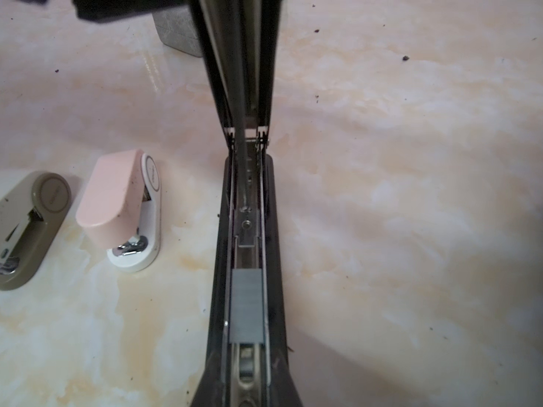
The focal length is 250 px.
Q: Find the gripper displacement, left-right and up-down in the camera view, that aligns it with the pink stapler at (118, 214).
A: 5.4 centimeters to the left and 4.0 centimeters up
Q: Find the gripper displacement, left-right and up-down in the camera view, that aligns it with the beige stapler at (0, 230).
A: 12.2 centimeters to the left and 2.7 centimeters up
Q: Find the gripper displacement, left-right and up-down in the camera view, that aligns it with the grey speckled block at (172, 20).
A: 6.3 centimeters to the left and 14.1 centimeters up
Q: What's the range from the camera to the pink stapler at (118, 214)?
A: 11.1 centimeters
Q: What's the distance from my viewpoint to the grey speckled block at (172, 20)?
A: 23.2 centimeters
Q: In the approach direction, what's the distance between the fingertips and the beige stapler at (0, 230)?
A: 5.1 centimeters
